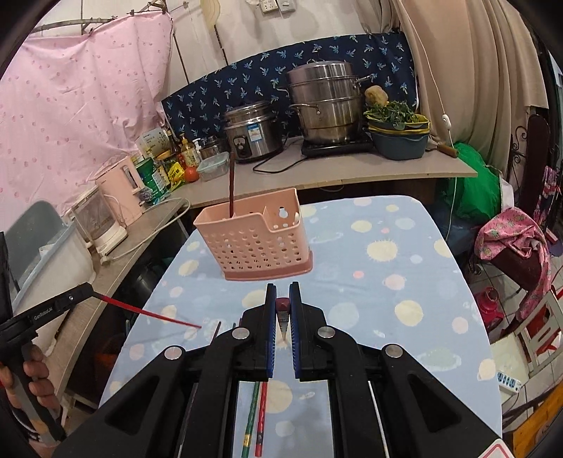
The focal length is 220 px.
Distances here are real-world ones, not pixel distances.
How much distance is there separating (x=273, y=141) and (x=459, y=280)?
0.882 meters

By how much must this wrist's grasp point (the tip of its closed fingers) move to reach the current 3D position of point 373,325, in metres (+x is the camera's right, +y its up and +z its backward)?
(0.131, -0.092, -0.152)

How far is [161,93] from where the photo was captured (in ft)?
3.269

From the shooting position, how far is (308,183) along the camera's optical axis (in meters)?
0.640

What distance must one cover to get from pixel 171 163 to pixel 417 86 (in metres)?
1.312

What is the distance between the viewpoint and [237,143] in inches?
34.56

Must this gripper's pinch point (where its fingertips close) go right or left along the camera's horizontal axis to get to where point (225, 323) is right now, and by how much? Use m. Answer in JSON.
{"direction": "left", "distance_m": 0.102}

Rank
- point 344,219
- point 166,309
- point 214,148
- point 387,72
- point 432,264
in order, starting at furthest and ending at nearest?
point 214,148
point 387,72
point 344,219
point 166,309
point 432,264

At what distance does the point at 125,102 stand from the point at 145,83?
0.568 feet

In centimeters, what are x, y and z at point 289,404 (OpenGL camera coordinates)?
(0.9, -21.8, -22.1)

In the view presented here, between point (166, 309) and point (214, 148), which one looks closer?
point (166, 309)

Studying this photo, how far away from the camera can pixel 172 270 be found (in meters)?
0.526

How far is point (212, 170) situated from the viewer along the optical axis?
0.877 metres

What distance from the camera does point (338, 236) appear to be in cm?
45.9

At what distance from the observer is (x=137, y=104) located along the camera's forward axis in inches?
32.81

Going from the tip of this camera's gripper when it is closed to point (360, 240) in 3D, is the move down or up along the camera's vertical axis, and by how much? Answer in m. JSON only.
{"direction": "up", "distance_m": 0.029}

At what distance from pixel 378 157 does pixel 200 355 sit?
798 millimetres

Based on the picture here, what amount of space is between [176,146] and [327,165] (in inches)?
34.49

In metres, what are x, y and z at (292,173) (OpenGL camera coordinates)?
(0.032, 0.216, -0.725)

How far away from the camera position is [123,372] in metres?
0.288

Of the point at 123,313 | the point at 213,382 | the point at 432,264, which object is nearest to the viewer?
the point at 213,382

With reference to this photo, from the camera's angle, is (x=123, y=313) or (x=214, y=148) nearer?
(x=123, y=313)

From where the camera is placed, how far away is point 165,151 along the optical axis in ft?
3.677

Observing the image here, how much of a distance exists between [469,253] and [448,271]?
2.770ft

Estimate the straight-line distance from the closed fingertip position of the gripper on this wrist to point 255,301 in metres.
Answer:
0.267

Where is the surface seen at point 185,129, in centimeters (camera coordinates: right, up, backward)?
(-61.9, 67.8, -116.2)

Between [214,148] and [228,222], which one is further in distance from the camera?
[214,148]
